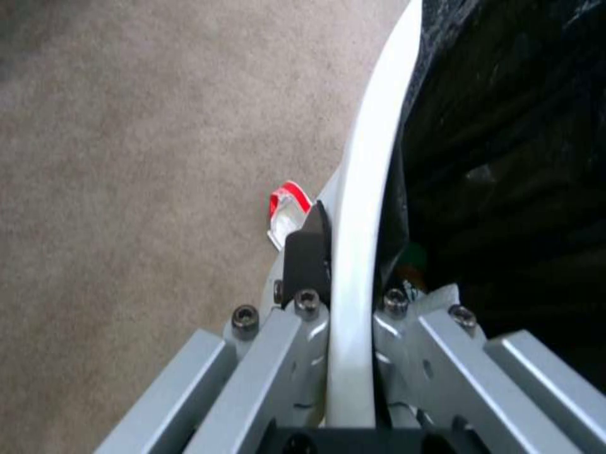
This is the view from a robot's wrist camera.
How far apart are the small red-and-white scrap seen at 288,208 and the point at 249,204 in real space, point to point? 2.9 inches
Would you say the point at 80,372 or the point at 374,55 is farther from the camera? the point at 374,55
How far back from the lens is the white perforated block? not visible
